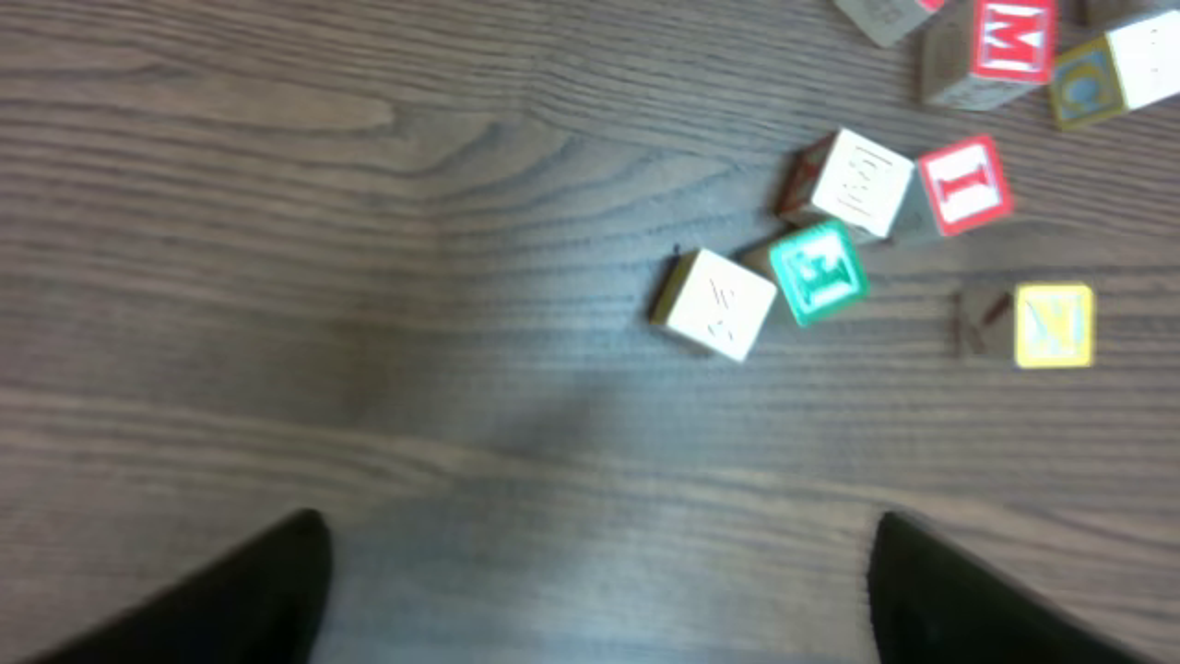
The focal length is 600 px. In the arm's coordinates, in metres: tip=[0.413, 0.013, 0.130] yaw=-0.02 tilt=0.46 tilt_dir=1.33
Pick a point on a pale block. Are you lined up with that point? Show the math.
Pale block: at (719, 297)
Going straight down, the gripper lands at: (552, 417)
Gap right in the image ~ 0.056 m
Gap up in the image ~ 0.045 m
Image right, in the arm's axes = (cos(yaw), sin(yaw)) = (cos(-0.02), sin(-0.02)) = (1.000, -0.020)
Image up, in the arm's axes = (-sin(yaw), cos(yaw)) = (0.020, 1.000)
Move = gap right * image right + gap up * image up = 0.056 * (1.000, -0.020) + 0.045 * (0.020, 1.000) = (0.057, 0.044) m
New position = tip + move = (0.413, 0.013) + (0.057, 0.044) = (0.470, 0.057) m
Length of the move = sqrt(0.057**2 + 0.044**2) = 0.072 m
Lined up (within 0.02 m)? 0.072 >= 0.02, so no
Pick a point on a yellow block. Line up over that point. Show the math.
Yellow block: at (1055, 305)
Going straight down, the gripper lands at: (552, 417)
Gap right in the image ~ 0.182 m
Gap up in the image ~ 0.044 m
Image right, in the arm's axes = (cos(yaw), sin(yaw)) = (cos(-0.02), sin(-0.02)) = (1.000, -0.020)
Image up, in the arm's axes = (-sin(yaw), cos(yaw)) = (0.020, 1.000)
Move = gap right * image right + gap up * image up = 0.182 * (1.000, -0.020) + 0.044 * (0.020, 1.000) = (0.183, 0.040) m
New position = tip + move = (0.413, 0.013) + (0.183, 0.040) = (0.596, 0.053) m
Length of the move = sqrt(0.183**2 + 0.040**2) = 0.187 m
Already lined up (within 0.02 m)? 0.187 >= 0.02, so no
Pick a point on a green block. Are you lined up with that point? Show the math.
Green block: at (817, 266)
Going straight down, the gripper lands at: (552, 417)
Gap right in the image ~ 0.091 m
Gap up in the image ~ 0.057 m
Image right, in the arm's axes = (cos(yaw), sin(yaw)) = (cos(-0.02), sin(-0.02)) = (1.000, -0.020)
Image up, in the arm's axes = (-sin(yaw), cos(yaw)) = (0.020, 1.000)
Move = gap right * image right + gap up * image up = 0.091 * (1.000, -0.020) + 0.057 * (0.020, 1.000) = (0.092, 0.055) m
New position = tip + move = (0.413, 0.013) + (0.092, 0.055) = (0.505, 0.068) m
Length of the move = sqrt(0.092**2 + 0.055**2) = 0.107 m
Lined up (within 0.02 m)? 0.107 >= 0.02, so no
